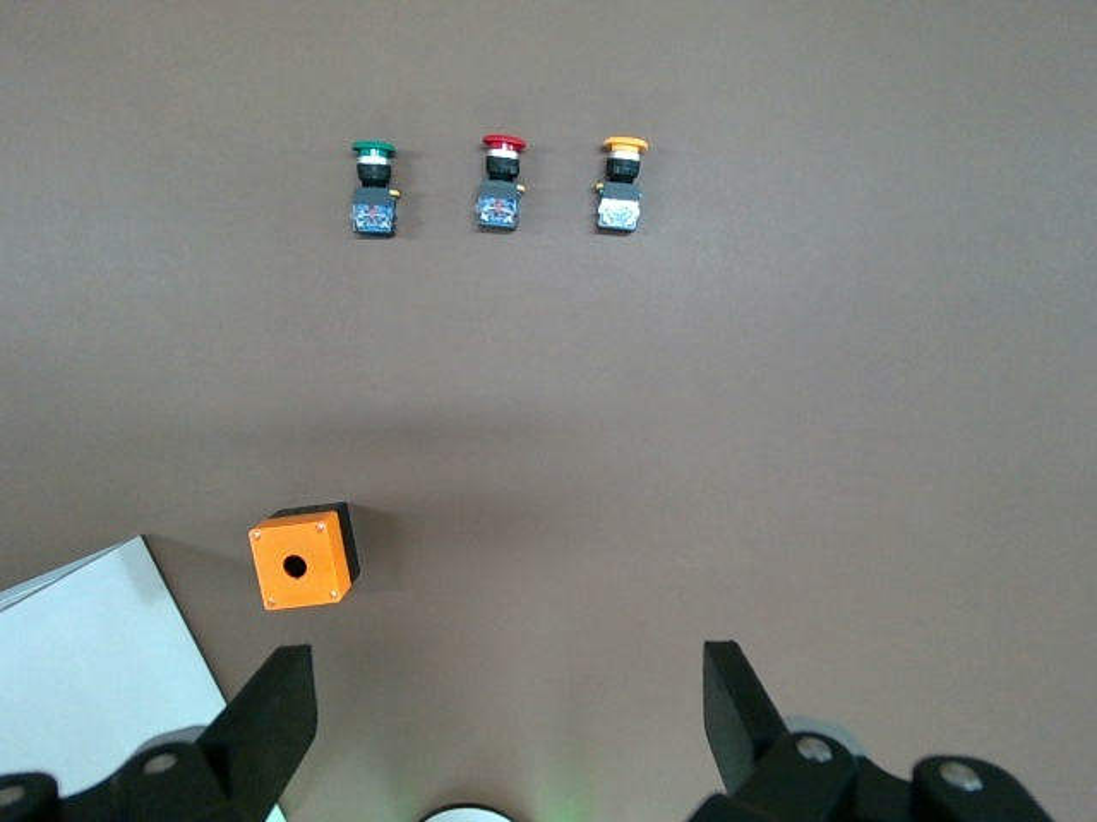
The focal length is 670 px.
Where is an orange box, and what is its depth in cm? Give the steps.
Location: (302, 547)
Endpoints: (254, 563), (356, 550)
Span in pixels = sqrt((356 - 254)^2 + (563 - 550)^2) = 103 px
Real span: about 9.1 cm
Depth = focal length * real span / span in pixels = 670 * 9.1 / 103 = 59.2 cm
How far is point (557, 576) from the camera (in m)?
0.662
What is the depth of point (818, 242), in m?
0.607
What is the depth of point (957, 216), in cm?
60.2
